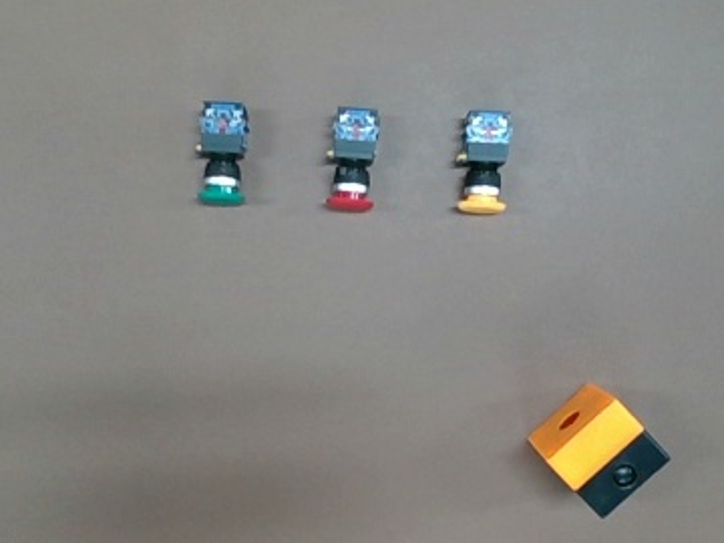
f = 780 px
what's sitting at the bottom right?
an orange and black box
Is the yellow button @ (x=483, y=165) more distant from the camera than 100cm? Answer in JSON.
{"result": false}
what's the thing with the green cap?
It's a push button switch with a mushroom-style head.
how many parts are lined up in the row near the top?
There are three parts in the row.
Give an estimate of the distance between the yellow button @ (x=483, y=165) and point (x=626, y=533). (Unit: centimetres) No need to be exact. Answer in JSON.
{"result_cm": 34}
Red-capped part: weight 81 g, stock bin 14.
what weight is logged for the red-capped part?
Its logged weight is 81 g.
does the camera sit more than 40cm from point (x=65, y=312)
Answer in JSON.
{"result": true}
